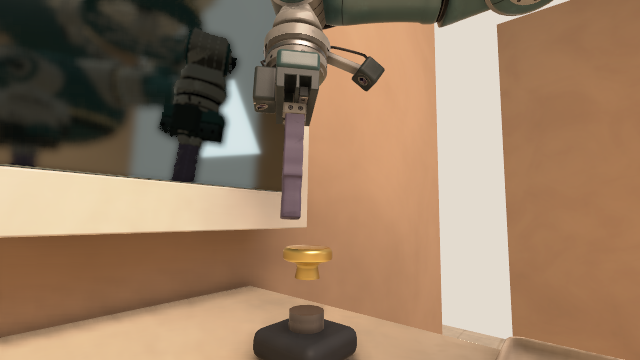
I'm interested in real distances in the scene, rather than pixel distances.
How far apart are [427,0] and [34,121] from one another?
35.5cm

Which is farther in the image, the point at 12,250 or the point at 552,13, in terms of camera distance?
the point at 552,13

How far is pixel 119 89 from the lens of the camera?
27.5 centimetres

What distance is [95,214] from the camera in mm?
254

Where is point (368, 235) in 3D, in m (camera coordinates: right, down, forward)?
(0.120, 0.137, 0.749)

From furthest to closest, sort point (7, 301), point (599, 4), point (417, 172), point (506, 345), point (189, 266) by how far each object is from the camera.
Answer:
point (599, 4), point (417, 172), point (189, 266), point (7, 301), point (506, 345)

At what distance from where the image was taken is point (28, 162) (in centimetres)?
22.5

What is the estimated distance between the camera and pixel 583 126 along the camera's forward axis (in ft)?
7.264

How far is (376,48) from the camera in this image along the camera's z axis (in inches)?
33.09

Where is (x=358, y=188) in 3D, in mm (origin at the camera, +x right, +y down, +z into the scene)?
(92, 20, 725)

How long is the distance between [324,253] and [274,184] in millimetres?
202

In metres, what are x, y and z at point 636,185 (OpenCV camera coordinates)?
(2.102, 0.037, 2.014)

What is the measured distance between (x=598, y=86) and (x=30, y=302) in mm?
3067

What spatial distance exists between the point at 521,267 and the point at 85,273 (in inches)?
110.25

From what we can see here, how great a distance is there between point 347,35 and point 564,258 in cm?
244.4

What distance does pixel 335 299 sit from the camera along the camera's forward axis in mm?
630

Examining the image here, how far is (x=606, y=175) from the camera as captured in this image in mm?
2110

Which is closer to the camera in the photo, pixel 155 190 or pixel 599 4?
pixel 155 190

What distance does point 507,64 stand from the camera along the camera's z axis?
256.6 cm

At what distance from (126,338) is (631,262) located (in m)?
2.839

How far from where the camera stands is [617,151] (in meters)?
2.088

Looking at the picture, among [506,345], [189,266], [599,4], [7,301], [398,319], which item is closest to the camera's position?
[506,345]

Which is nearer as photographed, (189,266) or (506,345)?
(506,345)
